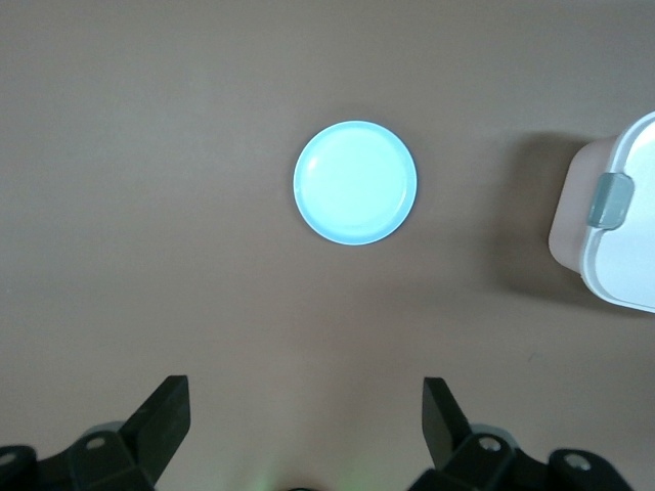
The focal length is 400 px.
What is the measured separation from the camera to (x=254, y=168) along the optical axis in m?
0.616

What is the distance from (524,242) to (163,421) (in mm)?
621

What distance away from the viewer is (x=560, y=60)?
22.91 inches

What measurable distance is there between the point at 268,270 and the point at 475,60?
0.449m

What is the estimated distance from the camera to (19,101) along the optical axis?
1.987ft

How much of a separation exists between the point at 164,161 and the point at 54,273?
267 millimetres

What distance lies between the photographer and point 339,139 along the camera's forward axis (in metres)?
0.597

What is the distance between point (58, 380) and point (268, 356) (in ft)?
1.216

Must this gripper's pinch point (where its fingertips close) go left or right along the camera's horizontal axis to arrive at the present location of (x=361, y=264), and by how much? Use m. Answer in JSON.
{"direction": "right", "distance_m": 0.060}

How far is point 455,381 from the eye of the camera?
0.669 metres

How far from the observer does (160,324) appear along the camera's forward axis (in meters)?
0.662

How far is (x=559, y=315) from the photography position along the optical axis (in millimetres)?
646

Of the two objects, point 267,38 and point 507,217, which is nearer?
point 267,38

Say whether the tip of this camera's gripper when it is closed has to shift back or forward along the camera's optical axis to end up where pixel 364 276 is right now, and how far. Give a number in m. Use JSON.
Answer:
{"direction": "forward", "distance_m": 0.477}

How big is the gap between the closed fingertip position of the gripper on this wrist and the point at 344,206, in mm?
472

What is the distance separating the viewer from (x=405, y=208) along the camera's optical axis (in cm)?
60.9

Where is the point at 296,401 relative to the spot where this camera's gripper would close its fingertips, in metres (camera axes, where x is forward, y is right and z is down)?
(0.516, -0.049, 0.199)

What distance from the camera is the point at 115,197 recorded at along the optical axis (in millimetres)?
627

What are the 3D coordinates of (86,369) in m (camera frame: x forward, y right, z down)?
(0.678, -0.421, 0.207)

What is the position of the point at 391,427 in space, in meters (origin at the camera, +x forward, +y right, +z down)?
(0.685, 0.105, 0.307)

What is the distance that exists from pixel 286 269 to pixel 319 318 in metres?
0.099

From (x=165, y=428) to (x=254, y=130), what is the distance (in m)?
0.538

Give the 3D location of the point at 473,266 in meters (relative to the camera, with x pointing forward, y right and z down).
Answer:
(0.636, 0.229, 0.027)

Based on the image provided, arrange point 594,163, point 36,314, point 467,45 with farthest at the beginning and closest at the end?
point 36,314 > point 467,45 > point 594,163

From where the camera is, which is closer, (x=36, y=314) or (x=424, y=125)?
(x=424, y=125)

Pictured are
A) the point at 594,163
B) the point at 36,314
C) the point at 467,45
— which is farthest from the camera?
the point at 36,314
